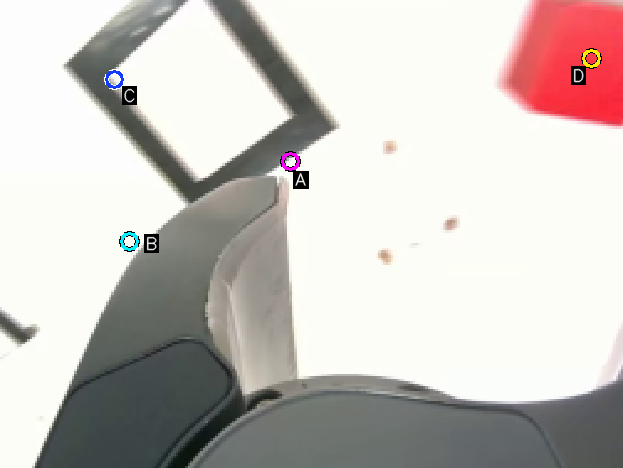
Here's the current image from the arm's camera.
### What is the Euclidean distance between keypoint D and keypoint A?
0.137 meters

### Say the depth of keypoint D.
0.181 meters

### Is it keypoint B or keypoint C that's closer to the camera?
Keypoint C

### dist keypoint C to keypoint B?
0.097 meters

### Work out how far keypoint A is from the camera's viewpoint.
0.254 meters

